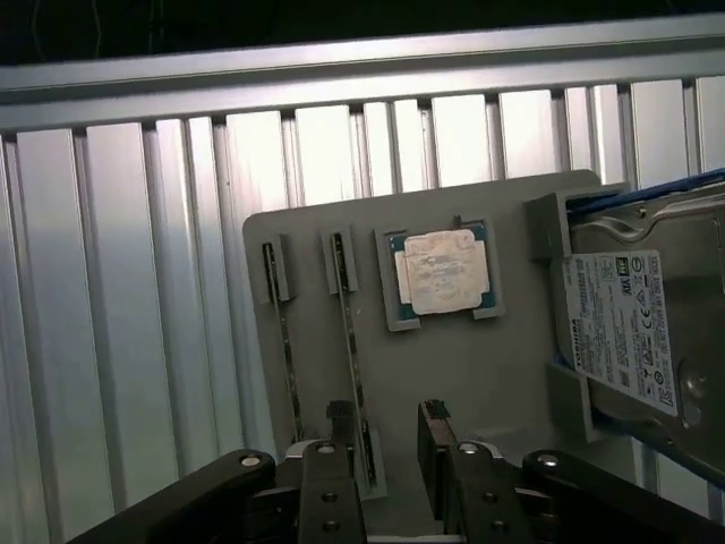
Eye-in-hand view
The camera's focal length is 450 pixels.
(1) How much farther from the viewer is the grey tray at (499, 375) than the hard drive at (634, 329) (metres)?
Solution: 0.076 m.
(2) Distance of pixel (568, 62) relative to the silver processor chip at (442, 273) (metres)?
Solution: 0.150 m.
(3) Calculate the distance from the grey tray at (499, 375) to the hard drive at (634, 329). I need it in metres.
Solution: 0.090 m.
(4) Compute the depth of the silver processor chip at (442, 273) in camera coordinates. I need it in metres.
Solution: 0.239 m.
(5) camera to pixel (70, 286) distance pls
I need it in metres.
Solution: 0.254 m.
(6) Camera distance of pixel (568, 62) (metres)?
Solution: 0.262 m.
